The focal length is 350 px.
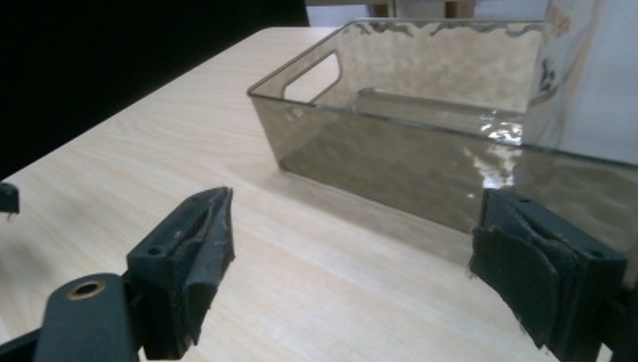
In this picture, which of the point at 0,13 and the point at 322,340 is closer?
the point at 322,340

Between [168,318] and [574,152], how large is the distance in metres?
0.17

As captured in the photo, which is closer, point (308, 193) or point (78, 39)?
point (308, 193)

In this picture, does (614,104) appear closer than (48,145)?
Yes

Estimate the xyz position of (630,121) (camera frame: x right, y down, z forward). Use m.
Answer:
(0.117, -0.022, 0.128)

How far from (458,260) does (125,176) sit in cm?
33.4

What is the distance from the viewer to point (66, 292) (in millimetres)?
61

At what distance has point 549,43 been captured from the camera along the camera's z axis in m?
0.16

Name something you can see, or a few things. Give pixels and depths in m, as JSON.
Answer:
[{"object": "white pump bottle", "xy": [606, 80], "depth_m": 0.127}]

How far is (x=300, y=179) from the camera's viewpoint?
29.6 cm

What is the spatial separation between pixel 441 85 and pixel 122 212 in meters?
0.32

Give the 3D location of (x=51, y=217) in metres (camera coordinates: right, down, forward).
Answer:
(-0.262, 0.036, 0.339)

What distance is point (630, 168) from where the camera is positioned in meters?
0.13

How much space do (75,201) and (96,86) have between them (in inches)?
37.69

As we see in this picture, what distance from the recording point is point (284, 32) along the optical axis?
61.9 centimetres

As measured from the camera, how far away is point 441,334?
17.5 cm

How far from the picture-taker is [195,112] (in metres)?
0.45

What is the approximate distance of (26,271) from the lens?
0.29 metres
